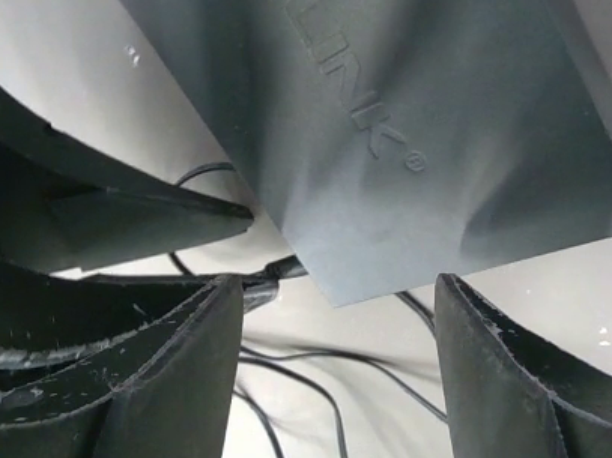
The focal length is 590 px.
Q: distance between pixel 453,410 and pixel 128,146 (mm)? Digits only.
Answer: 164
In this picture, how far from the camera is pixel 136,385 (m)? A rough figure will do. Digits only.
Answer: 0.08
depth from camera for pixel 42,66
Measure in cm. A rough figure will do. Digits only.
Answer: 23
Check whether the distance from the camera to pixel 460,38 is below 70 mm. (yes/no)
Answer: No
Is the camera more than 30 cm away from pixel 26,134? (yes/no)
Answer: No
